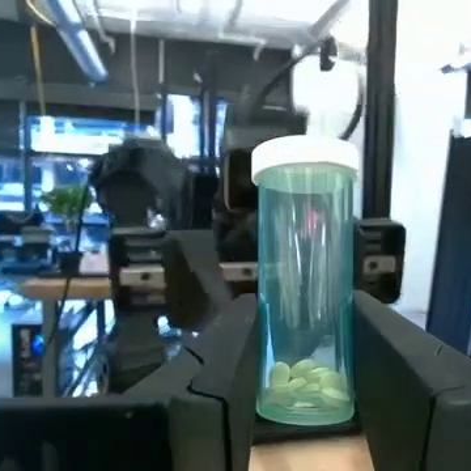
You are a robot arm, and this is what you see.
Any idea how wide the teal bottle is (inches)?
~0.9 inches
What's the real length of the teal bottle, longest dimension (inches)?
~2.6 inches
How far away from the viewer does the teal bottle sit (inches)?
~3.9 inches
